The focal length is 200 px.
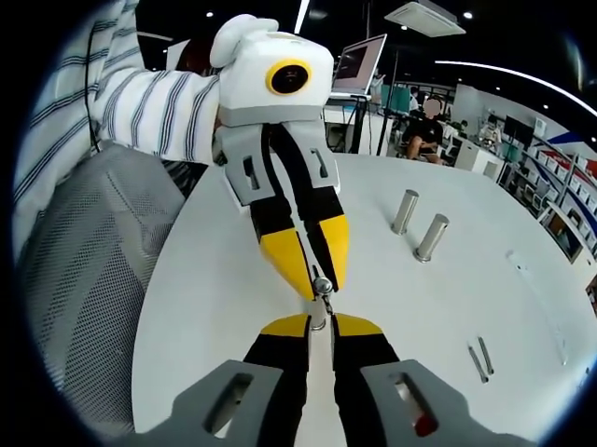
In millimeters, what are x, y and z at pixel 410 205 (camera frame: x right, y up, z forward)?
(131, 29, 237)

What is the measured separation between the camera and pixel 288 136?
0.135 m

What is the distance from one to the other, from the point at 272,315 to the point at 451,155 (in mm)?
3838

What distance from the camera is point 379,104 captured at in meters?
1.579

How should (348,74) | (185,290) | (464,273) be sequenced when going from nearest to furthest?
(185,290)
(464,273)
(348,74)

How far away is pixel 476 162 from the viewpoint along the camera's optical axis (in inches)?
87.28

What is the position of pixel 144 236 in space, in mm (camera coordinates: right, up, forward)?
(-242, -13, 209)

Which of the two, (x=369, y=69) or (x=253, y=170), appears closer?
(x=253, y=170)

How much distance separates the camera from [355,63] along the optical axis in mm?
518

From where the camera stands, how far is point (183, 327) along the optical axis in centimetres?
13.7

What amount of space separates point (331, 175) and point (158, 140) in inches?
7.54

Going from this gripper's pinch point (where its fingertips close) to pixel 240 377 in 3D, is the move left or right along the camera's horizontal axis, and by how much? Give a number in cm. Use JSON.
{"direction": "left", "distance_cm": 2.8}

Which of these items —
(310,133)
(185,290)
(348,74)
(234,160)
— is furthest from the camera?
(348,74)

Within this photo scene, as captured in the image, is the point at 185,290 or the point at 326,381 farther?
the point at 185,290

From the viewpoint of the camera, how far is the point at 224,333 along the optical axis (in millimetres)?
141

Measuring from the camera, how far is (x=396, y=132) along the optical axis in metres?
2.067

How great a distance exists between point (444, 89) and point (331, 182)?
6.488m

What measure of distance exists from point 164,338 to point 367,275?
0.722 ft

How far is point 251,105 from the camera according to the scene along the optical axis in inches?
4.04

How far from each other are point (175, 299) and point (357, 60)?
0.817 metres

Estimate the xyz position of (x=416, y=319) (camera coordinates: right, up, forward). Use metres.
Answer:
(0.105, -0.093, 0.162)

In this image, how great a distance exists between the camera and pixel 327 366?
12.9cm

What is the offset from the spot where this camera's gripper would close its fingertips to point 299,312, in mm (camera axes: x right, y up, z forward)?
(-15, -16, 42)

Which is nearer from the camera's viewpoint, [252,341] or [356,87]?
[252,341]

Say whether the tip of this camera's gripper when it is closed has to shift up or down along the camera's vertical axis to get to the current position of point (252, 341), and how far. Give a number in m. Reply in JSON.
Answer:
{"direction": "down", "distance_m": 0.034}

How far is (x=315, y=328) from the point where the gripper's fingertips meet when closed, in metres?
0.040

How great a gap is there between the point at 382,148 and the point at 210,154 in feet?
6.976
